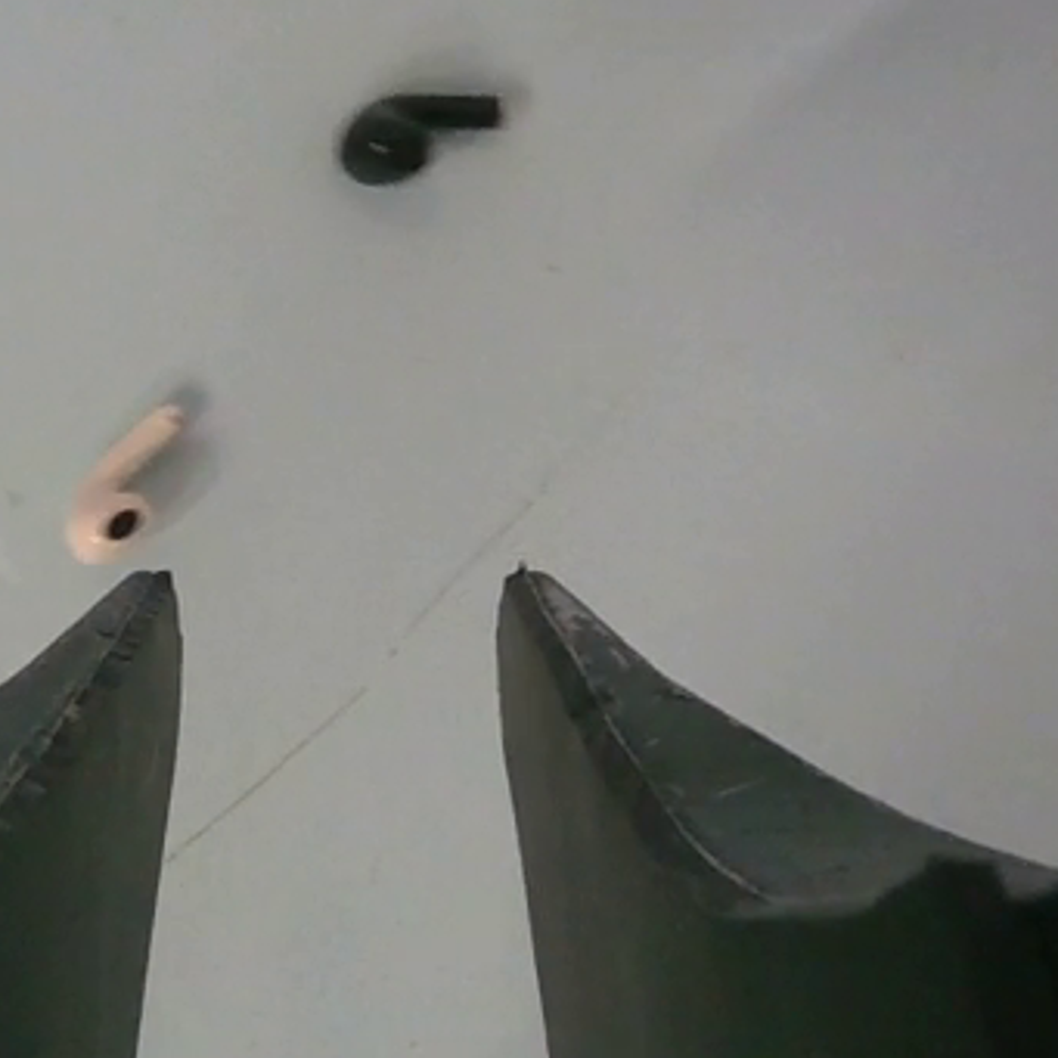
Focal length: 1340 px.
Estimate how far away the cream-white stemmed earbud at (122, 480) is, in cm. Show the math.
Physical span ≈ 2.9 cm
Endpoints: (92, 562), (146, 416)
Span in the image = √((146 - 92)² + (562 - 416)²) = 156 px
Depth = focal length · physical span / span in the image = 1340 · 2.9 / 156 = 24.9 cm
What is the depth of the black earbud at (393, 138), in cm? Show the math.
Physical span ≈ 2.6 cm
Endpoints: (346, 166), (472, 93)
Span in the image = √((472 - 346)² + (166 - 93)²) = 146 px
Depth = focal length · physical span / span in the image = 1340 · 2.6 / 146 = 23.9 cm
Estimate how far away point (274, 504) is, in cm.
24.8
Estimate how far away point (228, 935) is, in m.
0.257
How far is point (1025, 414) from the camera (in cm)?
25.0
